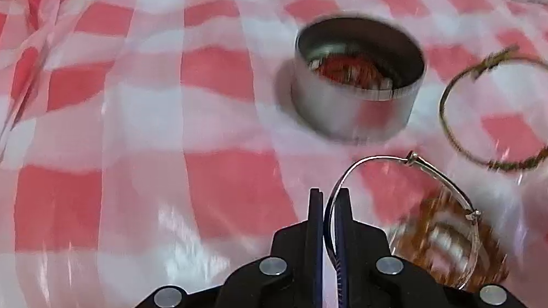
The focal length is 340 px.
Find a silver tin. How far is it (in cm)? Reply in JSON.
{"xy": [355, 97], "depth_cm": 21.3}
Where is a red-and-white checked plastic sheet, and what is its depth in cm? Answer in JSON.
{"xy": [116, 141], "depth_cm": 16.7}
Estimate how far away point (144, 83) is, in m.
0.20
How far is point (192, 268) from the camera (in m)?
0.14
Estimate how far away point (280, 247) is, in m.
0.09
